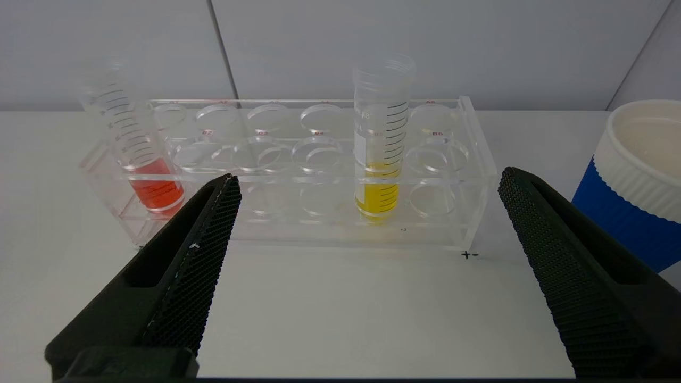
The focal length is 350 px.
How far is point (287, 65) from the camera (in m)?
0.34
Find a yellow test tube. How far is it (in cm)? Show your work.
Location: (380, 138)
Opposite edges: (355, 134), (405, 140)
Size in the image = sqrt((405 - 355)^2 + (140 - 134)^2) = 50 px
True size: about 2.6 cm
Distance from the camera = focal length * true size / size in the image = 350 * 2.6 / 50 = 18.2 cm
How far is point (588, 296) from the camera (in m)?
0.08
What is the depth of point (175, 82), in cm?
36.3
